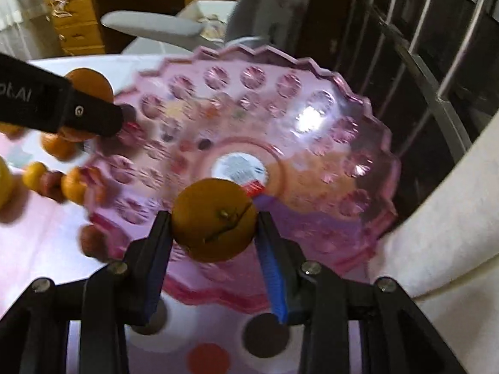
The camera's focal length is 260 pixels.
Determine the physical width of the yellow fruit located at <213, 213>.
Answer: About 3.8 centimeters.
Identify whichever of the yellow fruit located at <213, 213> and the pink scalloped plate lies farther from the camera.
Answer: The pink scalloped plate.
